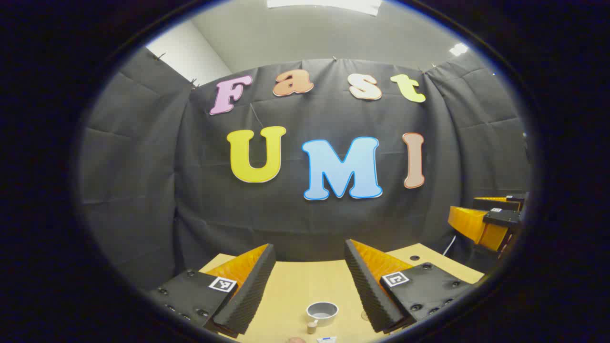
Prompt: the spot at pixel column 268, row 72 further than 400 millimeters from cam
Options: Yes | No
Response: Yes

Prompt: Camera-to-spot at pixel column 345, row 232 range?
Options: 569 millimeters | 1090 millimeters
Response: 569 millimeters

Prompt: Find the depth of the spot at pixel column 220, row 176.
Options: 599 millimeters | 1279 millimeters | 280 millimeters | 131 millimeters
Response: 599 millimeters

Prompt: I'm wondering how far the spot at pixel column 220, row 176 is from the spot at pixel column 254, row 84.
Options: 914 millimeters | 1593 millimeters | 524 millimeters
Response: 524 millimeters

Prompt: How far back from the lens is the spot at pixel column 336, row 207?
Options: 832 millimeters | 572 millimeters | 1209 millimeters | 1757 millimeters
Response: 572 millimeters

